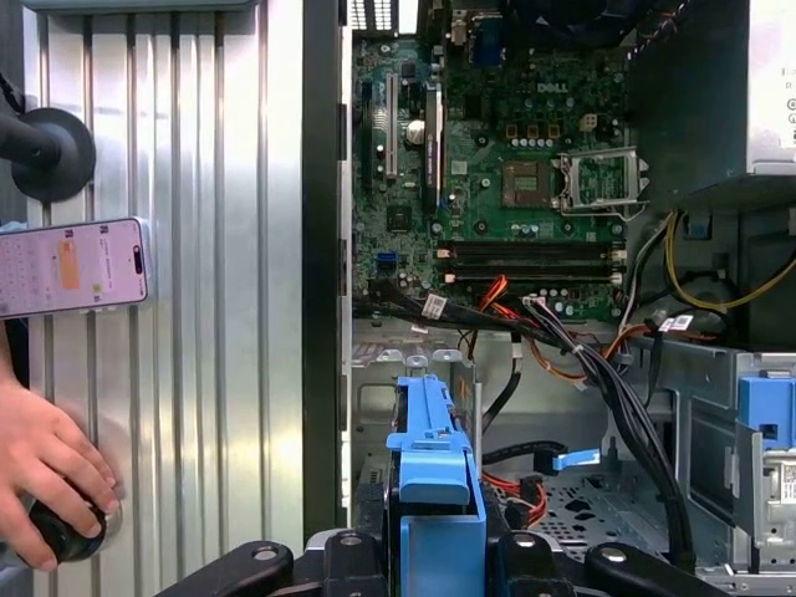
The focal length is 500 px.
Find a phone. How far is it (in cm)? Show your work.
Pixel: (69, 266)
Edge pixels: (69, 227), (77, 309)
Size in the image = √((77 − 69)² + (309 − 227)²) = 82 px
Actual size ≈ 7.3 cm
Depth = focal length × actual size ÷ size in the image = 500 × 7.3 ÷ 82 = 44.5 cm
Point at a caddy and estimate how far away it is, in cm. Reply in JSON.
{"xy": [429, 478], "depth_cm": 12.1}
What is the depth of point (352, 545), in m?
0.107
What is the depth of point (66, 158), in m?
0.432
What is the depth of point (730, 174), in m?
0.302
